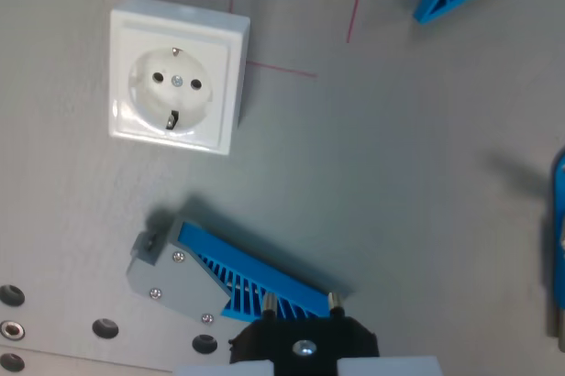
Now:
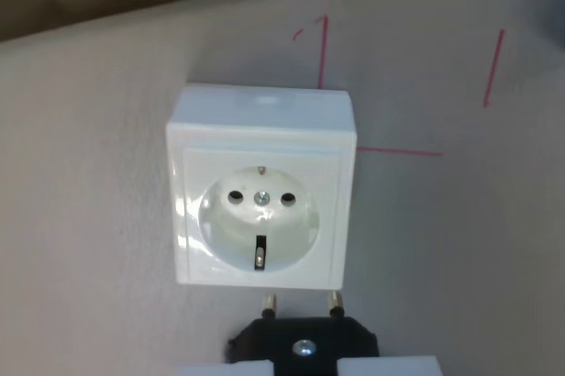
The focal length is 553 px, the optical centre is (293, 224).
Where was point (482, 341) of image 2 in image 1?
[344, 233]
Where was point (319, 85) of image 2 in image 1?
[229, 11]
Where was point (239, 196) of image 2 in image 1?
[161, 78]
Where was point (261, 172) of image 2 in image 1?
[175, 54]
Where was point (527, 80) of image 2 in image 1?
[377, 26]
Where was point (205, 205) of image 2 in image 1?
[133, 75]
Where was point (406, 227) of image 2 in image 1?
[290, 132]
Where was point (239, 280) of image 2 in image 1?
[155, 136]
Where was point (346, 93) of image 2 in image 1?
[248, 18]
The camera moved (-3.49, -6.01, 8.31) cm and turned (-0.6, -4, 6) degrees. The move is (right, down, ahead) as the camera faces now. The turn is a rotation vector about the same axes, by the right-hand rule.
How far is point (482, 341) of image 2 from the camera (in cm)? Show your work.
Match in image 1: (344, 233)
Lens distortion: small
Corrected for the turn = (344, 233) rotated by (0.6, 4, -6) degrees = (384, 220)
Shift in y = 220 - 341 = -121 px
Pixels from centre = 220 - 224 = -4 px
Depth = (focal length · move down - pixels from centre · move ahead) / shift = (553 · (-6.01) - (-4) · 8.31) / (-121) = (-3323.53 - (-33.24)) / (-121) = -3290.29 / (-121) = 27.2 cm
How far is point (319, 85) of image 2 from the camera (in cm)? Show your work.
Match in image 1: (229, 11)
Lens distortion: small
Corrected for the turn = (229, 11) rotated by (0.6, 4, -6) degrees = (246, 12)
Shift in x = 246 - 319 = -73 px
Pixels from centre = 246 - 293 = -47 px
Depth = (focal length · move right - pixels from centre · move ahead) / shift = (553 · (-3.49) - (-47) · 8.31) / (-73) = (-1929.97 - (-390.57)) / (-73) = -1539.4 / (-73) = 21.1 cm
